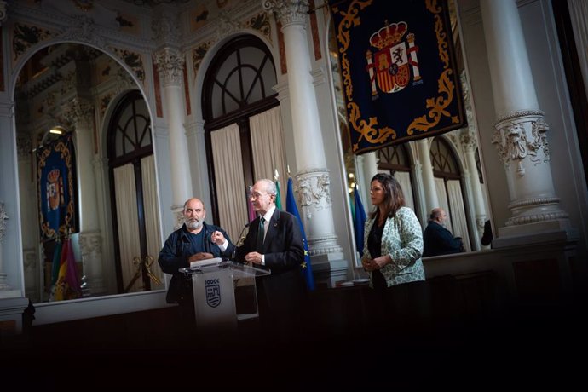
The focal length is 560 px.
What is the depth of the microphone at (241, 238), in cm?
358.0
